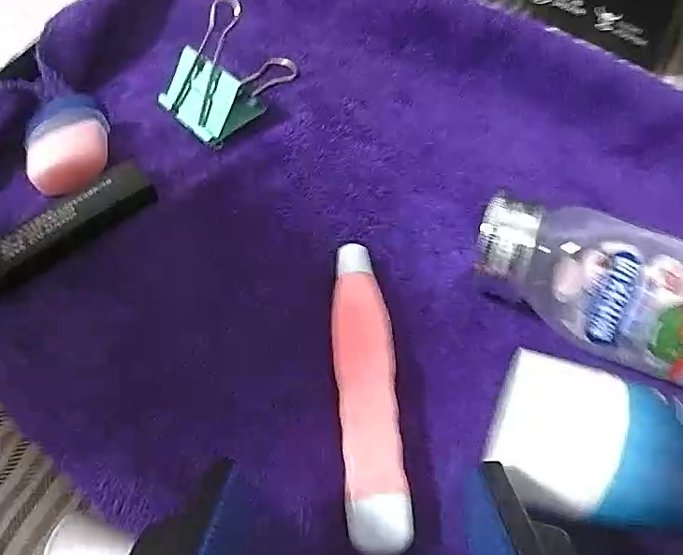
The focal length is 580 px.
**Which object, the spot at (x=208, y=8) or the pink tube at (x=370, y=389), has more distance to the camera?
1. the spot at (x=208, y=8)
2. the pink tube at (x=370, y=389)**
1

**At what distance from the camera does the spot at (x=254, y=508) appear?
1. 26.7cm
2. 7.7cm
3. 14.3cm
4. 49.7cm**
3

